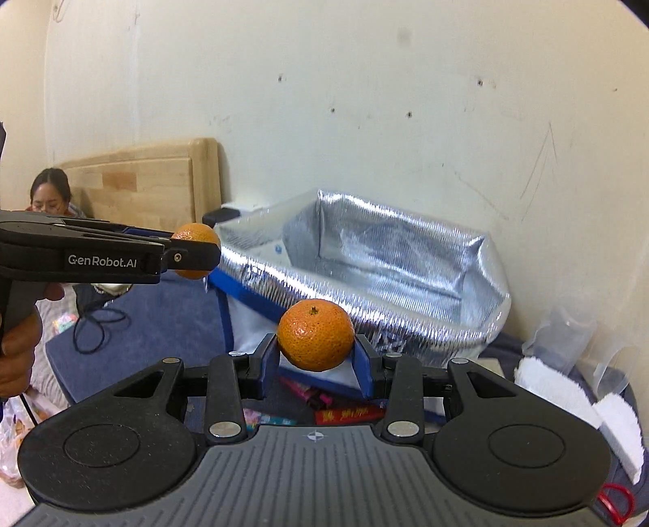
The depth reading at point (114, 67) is 64.8 centimetres.
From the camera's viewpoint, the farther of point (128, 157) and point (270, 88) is point (128, 157).
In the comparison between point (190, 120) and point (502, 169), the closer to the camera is point (502, 169).
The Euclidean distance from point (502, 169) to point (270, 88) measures 40.4 centimetres.
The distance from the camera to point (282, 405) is 28.3 centimetres.
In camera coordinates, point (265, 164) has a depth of 53.8 centimetres.
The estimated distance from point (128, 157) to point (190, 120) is 24.8 centimetres.
